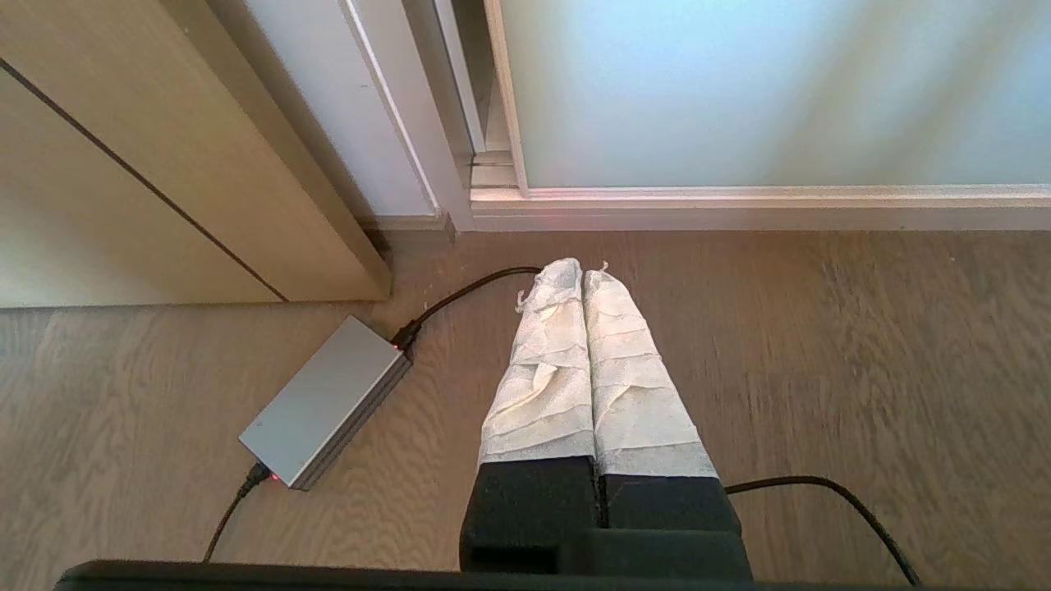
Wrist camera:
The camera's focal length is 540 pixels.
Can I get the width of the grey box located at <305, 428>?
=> A gripper closing on the grey box located at <305, 428> needs an opening of about 11 centimetres.
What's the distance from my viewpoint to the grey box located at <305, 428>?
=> The grey box located at <305, 428> has a depth from the camera of 66 centimetres.
